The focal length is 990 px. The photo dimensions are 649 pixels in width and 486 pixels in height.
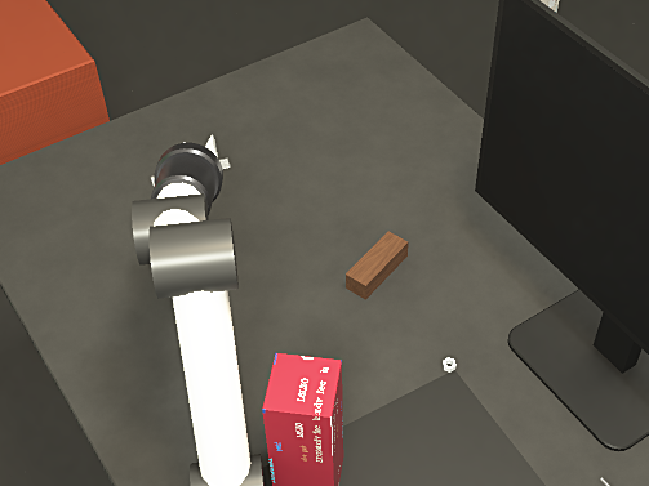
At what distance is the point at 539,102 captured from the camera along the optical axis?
1.154 m

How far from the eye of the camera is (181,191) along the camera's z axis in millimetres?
1113

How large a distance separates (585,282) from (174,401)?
0.543 m

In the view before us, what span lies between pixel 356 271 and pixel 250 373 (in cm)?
20.5

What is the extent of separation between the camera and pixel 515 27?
3.718ft

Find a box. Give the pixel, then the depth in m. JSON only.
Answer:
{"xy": [305, 429], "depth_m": 1.036}

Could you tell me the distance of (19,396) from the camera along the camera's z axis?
2232 millimetres

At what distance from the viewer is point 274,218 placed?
4.855 feet

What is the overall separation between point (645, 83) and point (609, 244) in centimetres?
23.3

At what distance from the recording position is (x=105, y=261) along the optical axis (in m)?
1.432

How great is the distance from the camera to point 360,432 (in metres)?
1.233

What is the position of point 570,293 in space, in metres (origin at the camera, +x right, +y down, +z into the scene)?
(0.345, 0.070, 1.371)

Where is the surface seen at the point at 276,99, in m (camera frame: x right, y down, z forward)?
(-0.080, -0.240, 1.660)

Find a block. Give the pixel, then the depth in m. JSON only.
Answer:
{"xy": [376, 264], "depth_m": 1.375}

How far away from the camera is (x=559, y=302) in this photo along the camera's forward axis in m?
1.349
